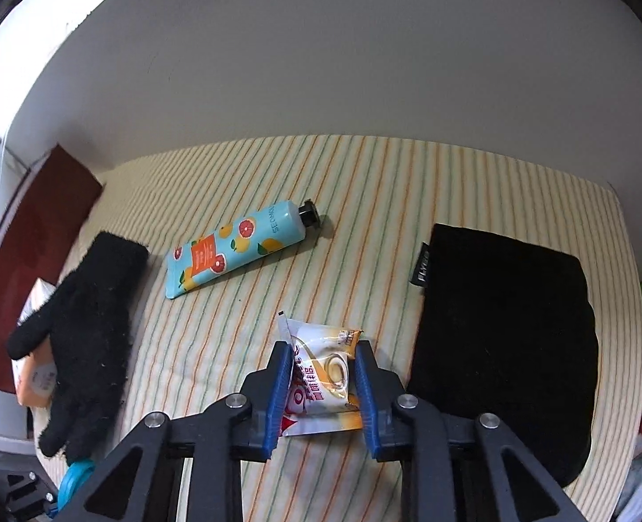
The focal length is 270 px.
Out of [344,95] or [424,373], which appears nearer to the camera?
[424,373]

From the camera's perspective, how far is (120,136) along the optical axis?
222 millimetres

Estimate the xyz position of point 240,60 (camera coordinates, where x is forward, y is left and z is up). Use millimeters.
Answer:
(143, 54, 137)

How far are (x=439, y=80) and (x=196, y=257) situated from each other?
18.8 centimetres

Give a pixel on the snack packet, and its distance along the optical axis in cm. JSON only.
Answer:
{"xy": [324, 374], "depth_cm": 10.4}

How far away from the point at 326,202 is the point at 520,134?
149mm

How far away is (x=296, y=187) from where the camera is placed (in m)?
0.180

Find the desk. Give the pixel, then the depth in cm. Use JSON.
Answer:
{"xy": [364, 183], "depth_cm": 17.0}

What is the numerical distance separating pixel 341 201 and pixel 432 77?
101mm

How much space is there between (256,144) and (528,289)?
217 mm

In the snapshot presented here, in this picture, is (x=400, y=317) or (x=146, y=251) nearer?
(x=400, y=317)

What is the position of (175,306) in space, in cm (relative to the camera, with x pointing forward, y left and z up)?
(15.7, 9.4, -2.8)

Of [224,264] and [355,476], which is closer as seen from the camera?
[355,476]

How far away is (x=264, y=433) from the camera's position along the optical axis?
65 mm

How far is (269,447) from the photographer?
0.201 ft

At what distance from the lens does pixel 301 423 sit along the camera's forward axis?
100 mm

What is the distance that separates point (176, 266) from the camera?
0.546 ft

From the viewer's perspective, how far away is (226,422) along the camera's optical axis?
64 mm

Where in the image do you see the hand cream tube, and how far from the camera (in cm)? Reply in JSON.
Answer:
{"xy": [236, 250], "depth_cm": 14.8}

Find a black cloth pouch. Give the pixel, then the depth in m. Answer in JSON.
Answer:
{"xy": [506, 347], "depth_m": 0.090}

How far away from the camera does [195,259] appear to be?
0.529 feet
